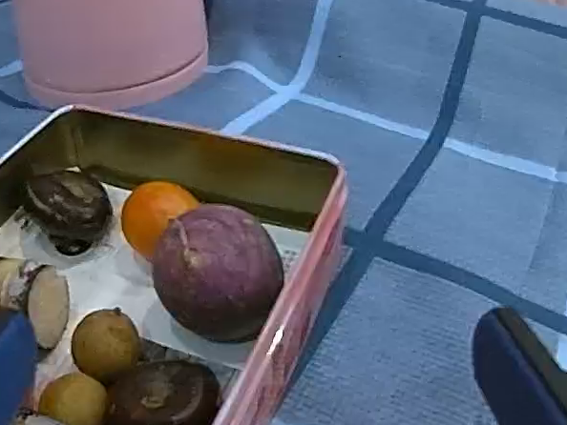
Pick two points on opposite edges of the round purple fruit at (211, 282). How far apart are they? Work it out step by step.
True span ≈ 4.8 cm
Edge pixels: (187, 329), (247, 212)
Apparent span = √((247 - 187)² + (329 - 212)²) = 131 px
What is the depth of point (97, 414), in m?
0.179
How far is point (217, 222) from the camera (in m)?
0.206
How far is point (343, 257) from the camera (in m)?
0.262
